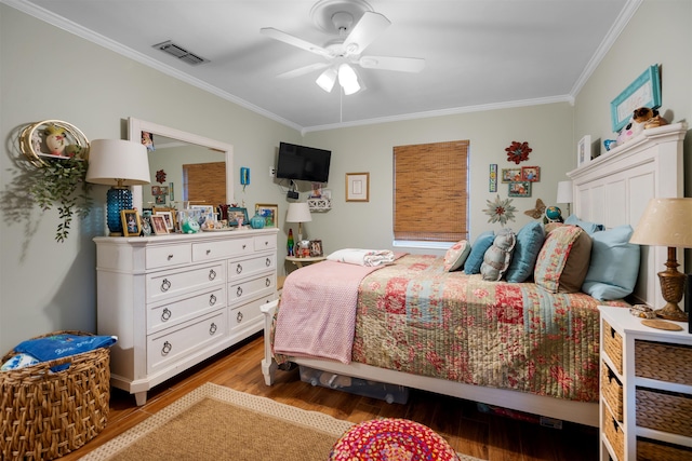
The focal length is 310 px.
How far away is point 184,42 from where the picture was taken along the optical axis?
2.24 m

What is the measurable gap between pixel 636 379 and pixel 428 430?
0.79 metres

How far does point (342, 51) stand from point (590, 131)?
231 cm

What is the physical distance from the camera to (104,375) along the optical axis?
1.78 meters

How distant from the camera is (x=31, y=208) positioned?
1866 mm

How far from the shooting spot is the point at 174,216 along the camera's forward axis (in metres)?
2.53

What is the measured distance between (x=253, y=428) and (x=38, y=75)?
8.23 feet

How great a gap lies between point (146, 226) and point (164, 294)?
1.70 feet

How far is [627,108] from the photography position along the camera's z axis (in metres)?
1.93

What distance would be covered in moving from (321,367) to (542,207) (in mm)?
2890

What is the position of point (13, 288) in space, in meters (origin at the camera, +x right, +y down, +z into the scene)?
(-1.96, 0.34, 1.80)

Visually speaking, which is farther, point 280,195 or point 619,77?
point 280,195

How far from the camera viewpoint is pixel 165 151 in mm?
2598

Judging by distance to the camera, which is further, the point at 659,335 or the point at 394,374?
the point at 394,374

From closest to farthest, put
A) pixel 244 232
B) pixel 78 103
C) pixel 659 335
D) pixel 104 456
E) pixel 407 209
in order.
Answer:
1. pixel 659 335
2. pixel 104 456
3. pixel 78 103
4. pixel 244 232
5. pixel 407 209

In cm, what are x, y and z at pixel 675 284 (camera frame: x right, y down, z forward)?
(132, 22, 123)

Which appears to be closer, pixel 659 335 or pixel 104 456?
pixel 659 335

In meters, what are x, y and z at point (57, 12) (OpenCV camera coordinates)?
(-1.79, -1.36, 1.90)

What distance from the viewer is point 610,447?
1.29 m

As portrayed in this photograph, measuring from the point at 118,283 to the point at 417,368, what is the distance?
1.98 m

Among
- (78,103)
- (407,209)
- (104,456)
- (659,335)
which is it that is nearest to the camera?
(659,335)

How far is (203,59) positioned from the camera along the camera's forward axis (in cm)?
250

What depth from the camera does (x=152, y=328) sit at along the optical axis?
6.70ft
